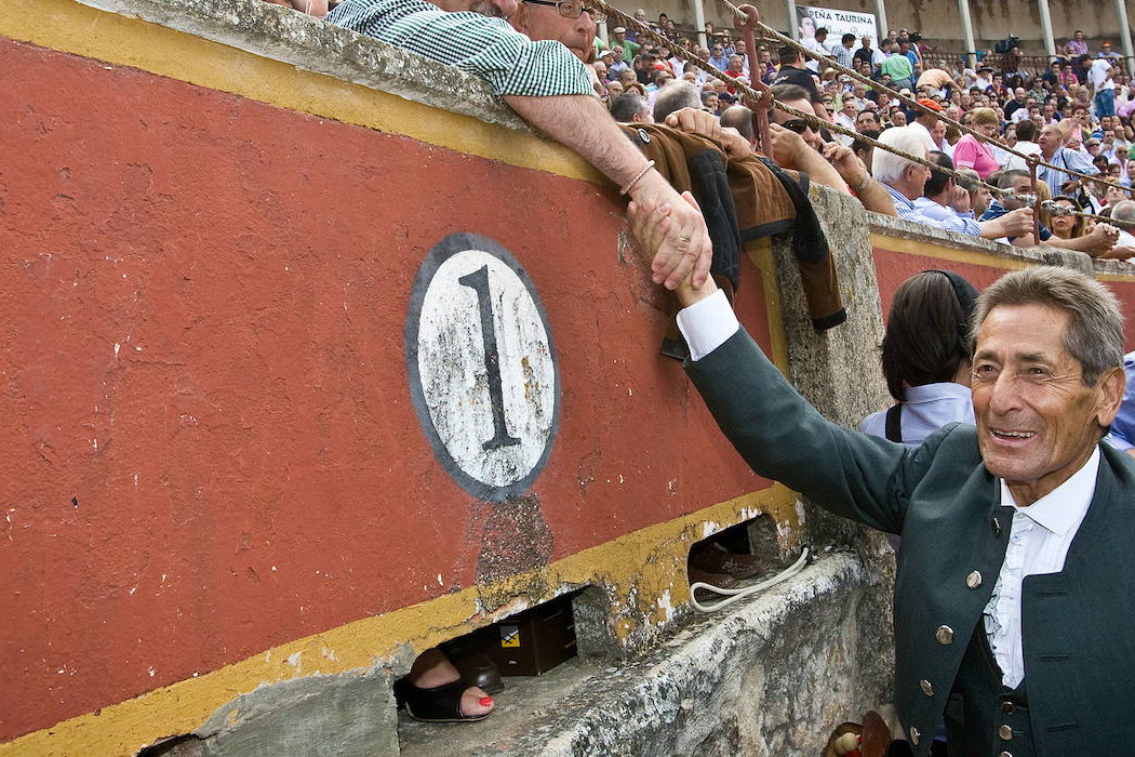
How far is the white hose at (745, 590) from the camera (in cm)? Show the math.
Edge pixels: (689, 601), (809, 562)
Physical size ≈ 33.9 cm
Size in pixels = sqrt((809 - 689)^2 + (601 - 562)^2) = 126 px
Focal length ≈ 1150 px
Depth = focal length * physical size / size in pixels = 1150 * 33.9 / 126 = 309.4 cm
